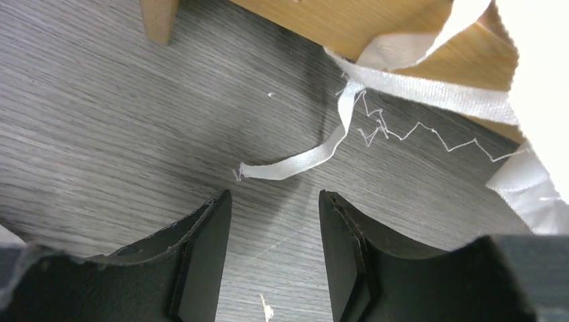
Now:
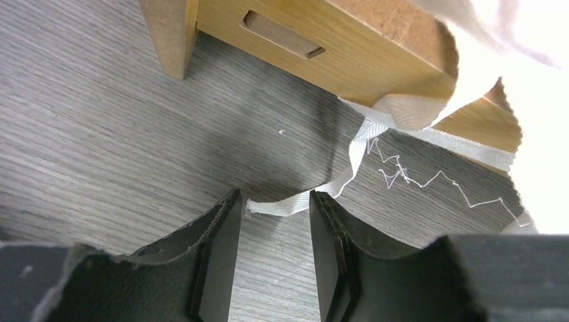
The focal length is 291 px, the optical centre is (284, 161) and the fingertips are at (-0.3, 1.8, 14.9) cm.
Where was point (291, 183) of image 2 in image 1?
[283, 147]
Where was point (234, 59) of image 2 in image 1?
[219, 19]
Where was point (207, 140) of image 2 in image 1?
[195, 104]
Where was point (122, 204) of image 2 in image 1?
[111, 174]
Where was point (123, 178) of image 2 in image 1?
[111, 146]
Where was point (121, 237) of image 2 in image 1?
[112, 207]
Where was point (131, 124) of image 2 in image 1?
[114, 89]
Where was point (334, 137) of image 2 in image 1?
[324, 99]
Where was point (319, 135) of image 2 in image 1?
[308, 97]
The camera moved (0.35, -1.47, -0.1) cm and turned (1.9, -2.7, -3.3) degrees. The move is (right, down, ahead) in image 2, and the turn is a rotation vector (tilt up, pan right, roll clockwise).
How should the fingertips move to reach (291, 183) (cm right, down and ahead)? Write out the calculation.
Same point in image 1: (283, 147)
Lens distortion: small
With the camera's turn undone = (283, 147) rotated by (-1.9, 2.7, 3.3) degrees = (297, 157)
Disparity in y = 157 - 183 = -26 px
Pixels from centre = 157 - 161 = -4 px
Depth = (focal length * move down - pixels from centre * move ahead) / disparity = (291 * (-1.47) - (-4) * (-0.1)) / (-26) = (-427.77 - 0.4) / (-26) = -428.17 / (-26) = 16.5 cm
Right of the camera = (x - centre x) * depth / focal length = (291 - 284) * 16.5 / 291 = 0.4 cm
Down from the camera = (y - centre y) * depth / focal length = (183 - 161) * 16.5 / 291 = 1.2 cm
From the fingertips = (right, down, depth) - fingertips = (0.4, 1.2, 16.5) - (-0.3, 1.8, 14.9) = (0.7, -0.6, 1.6) cm
Between the fingers? maybe
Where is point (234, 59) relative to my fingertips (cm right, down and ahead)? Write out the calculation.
Same point in image 1: (219, 19)
Lens distortion: small
With the camera's turn undone = (219, 19) rotated by (-1.9, 2.7, 3.3) degrees = (242, 29)
Disparity in y = 29 - 59 = -30 px
Pixels from centre = 29 - 161 = -132 px
Depth = (focal length * move down - pixels from centre * move ahead) / disparity = (291 * (-1.47) - (-132) * (-0.1)) / (-30) = (-427.77 - 13.2) / (-30) = -440.97 / (-30) = 14.7 cm
Right of the camera = (x - centre x) * depth / focal length = (234 - 284) * 14.7 / 291 = -2.5 cm
Down from the camera = (y - centre y) * depth / focal length = (59 - 161) * 14.7 / 291 = -5.2 cm
From the fingertips = (right, down, depth) - fingertips = (-2.5, -5.2, 14.7) - (-0.3, 1.8, 14.9) = (-2.2, -7.0, -0.2) cm
Between the fingers? no
